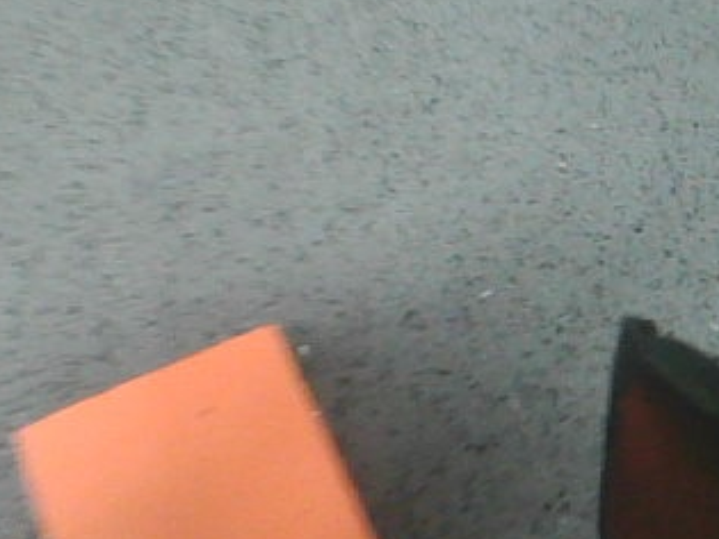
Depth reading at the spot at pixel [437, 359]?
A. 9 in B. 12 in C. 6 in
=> B
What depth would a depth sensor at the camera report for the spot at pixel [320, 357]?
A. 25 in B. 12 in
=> B
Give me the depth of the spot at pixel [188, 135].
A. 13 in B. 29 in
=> A
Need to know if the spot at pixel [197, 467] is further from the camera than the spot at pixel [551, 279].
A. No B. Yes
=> A
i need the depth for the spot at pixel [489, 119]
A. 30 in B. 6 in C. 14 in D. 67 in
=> C
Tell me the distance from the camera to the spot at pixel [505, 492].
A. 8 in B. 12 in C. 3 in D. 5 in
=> B
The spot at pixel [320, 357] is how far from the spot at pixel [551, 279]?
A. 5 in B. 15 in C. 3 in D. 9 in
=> C
